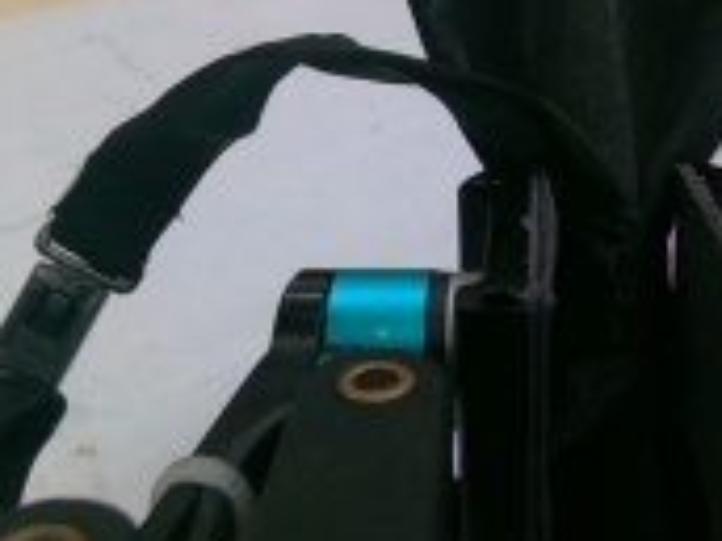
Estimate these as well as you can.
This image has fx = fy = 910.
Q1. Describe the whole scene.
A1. This is a slightly blurry close-up of black equipment in front of a pale, faintly marked surface. A shiny turquoise cylinder sits between black parts near the middle, with a brass-coloured ring on the black piece below it. A black strap curves across the upper left, and dark fabric-like material fills much of the right side.

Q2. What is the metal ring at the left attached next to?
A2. The metal ring is at the end of the black strap, next to a dark buckle-like piece.

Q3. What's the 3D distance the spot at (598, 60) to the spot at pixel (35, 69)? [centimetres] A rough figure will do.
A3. 30 cm

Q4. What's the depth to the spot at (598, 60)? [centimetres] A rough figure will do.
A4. 10 cm

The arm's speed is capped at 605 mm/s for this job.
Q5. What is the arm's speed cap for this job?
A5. 605 mm/s

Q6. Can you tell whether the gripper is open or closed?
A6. No, the gripper's jaws can't be clearly made out in this view, so it isn't possible to tell.

